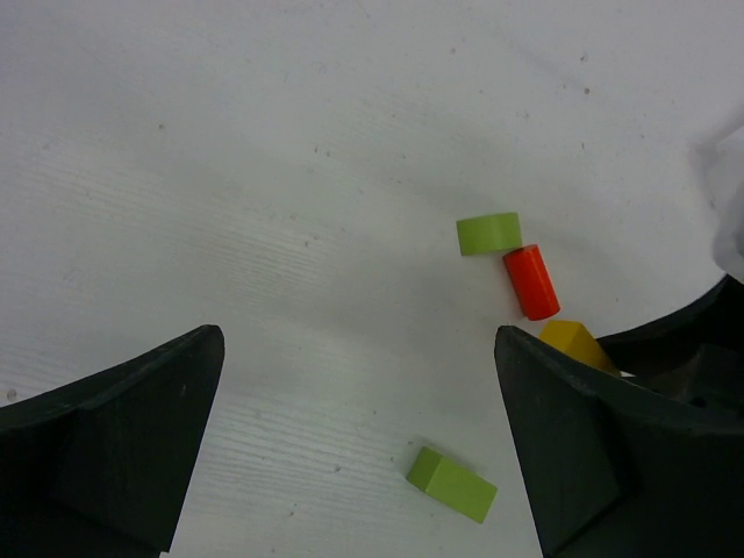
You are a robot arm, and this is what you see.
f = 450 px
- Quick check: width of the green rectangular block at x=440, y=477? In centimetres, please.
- 2.5 centimetres
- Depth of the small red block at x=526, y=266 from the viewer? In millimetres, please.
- 322 millimetres
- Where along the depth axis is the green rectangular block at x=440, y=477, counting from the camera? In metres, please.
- 0.278 metres
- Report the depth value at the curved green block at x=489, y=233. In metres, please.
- 0.312 metres
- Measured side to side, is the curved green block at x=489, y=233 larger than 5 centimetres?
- nope
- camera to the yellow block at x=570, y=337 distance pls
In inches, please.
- 10.4 inches
